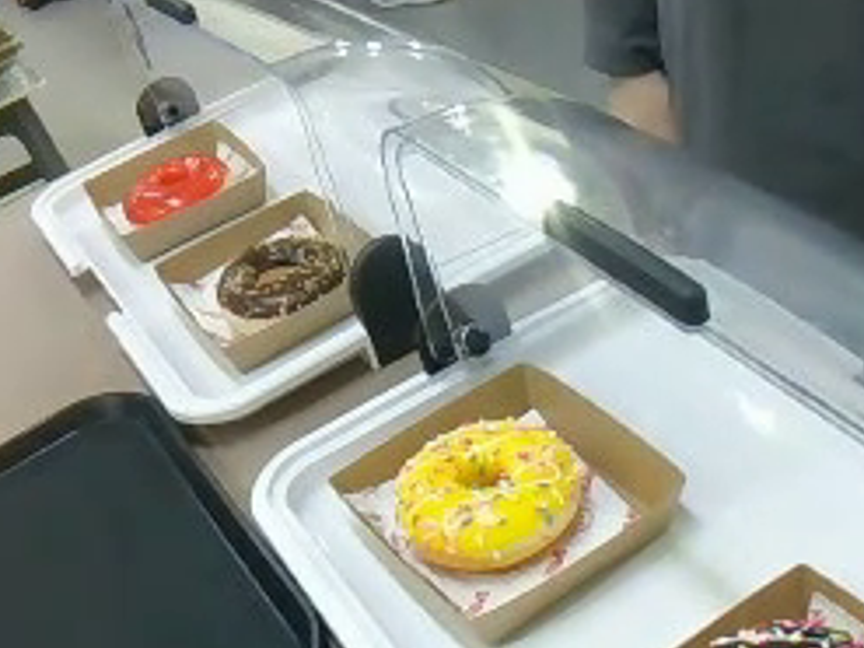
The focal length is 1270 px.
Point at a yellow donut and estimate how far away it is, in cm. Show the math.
Pixel: (491, 488)
Edge pixels: (397, 495), (582, 495)
Apparent size = 582 - 397 = 185 px
True size: about 8.9 cm
Depth = focal length * true size / apparent size = 1270 * 8.9 / 185 = 61.1 cm
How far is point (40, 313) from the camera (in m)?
0.93
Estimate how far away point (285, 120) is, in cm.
105.0
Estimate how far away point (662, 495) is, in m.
0.58
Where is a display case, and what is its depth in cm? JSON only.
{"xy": [788, 338], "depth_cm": 38.9}
